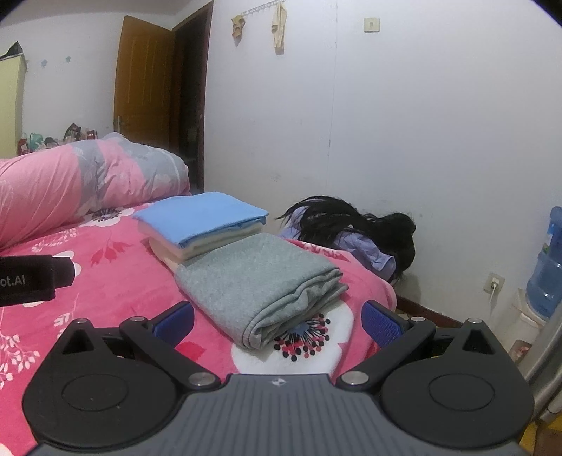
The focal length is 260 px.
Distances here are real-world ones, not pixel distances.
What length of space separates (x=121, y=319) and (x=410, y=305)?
121.3 centimetres

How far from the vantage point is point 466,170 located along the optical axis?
2.703 feet

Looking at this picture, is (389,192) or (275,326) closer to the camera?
(275,326)

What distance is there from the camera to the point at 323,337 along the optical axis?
39.0 centimetres

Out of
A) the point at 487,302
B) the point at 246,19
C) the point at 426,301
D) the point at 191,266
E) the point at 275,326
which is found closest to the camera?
the point at 275,326

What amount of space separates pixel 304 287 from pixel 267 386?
34.3cm

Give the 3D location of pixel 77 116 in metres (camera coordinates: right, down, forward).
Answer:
(-1.813, -1.108, 1.603)

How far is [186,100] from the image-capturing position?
2.350 m

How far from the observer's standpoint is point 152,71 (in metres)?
1.846

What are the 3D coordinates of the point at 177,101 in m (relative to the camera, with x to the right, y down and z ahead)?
(-1.071, -1.454, 2.290)

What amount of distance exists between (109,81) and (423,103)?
2.492 m

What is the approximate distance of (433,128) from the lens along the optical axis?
0.867 m

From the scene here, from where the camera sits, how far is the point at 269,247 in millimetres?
525

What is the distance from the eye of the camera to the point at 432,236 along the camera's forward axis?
3.286 ft

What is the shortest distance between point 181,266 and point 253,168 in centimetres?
131.1

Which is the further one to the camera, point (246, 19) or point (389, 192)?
point (246, 19)

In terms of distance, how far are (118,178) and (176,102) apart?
1.936 metres

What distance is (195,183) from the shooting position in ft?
7.452

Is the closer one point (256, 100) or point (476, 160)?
point (476, 160)

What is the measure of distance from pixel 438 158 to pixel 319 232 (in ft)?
2.048

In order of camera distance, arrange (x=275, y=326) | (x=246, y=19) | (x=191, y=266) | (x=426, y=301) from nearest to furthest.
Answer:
(x=275, y=326), (x=191, y=266), (x=426, y=301), (x=246, y=19)

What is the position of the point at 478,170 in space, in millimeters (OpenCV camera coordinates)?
(771, -279, 786)

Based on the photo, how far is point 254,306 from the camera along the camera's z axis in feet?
1.157
